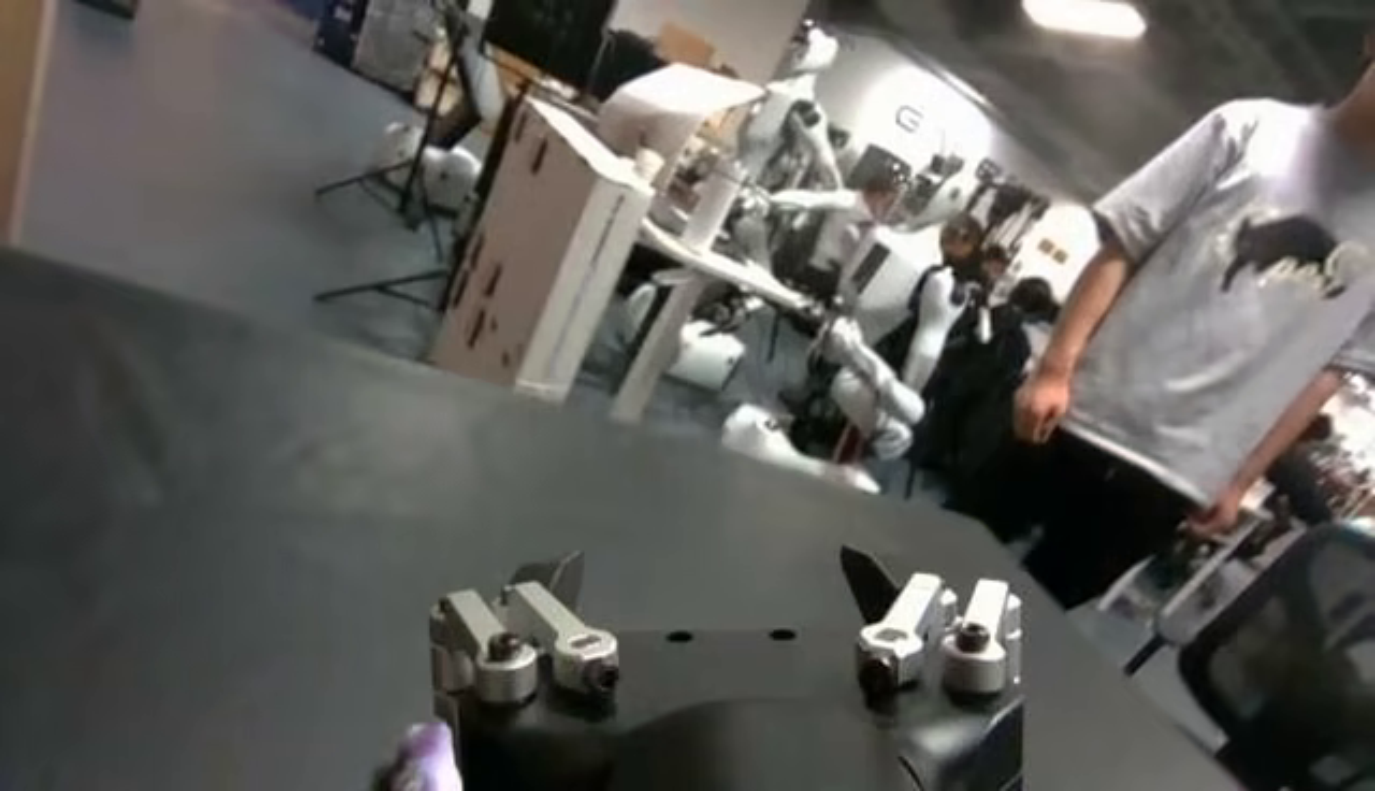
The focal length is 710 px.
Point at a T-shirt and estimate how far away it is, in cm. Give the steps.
Location: (1238, 218)
Edges: (1203, 502), (1263, 102)
Size in the image = sqrt((1263 - 1203)^2 + (502 - 102)^2) = 404 px
Real size ≈ 68.5 cm
Depth = focal length * real size / size in the image = 710 * 68.5 / 404 = 120.4 cm
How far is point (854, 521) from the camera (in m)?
0.69
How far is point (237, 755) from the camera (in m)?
0.25
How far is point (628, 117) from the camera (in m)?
2.58
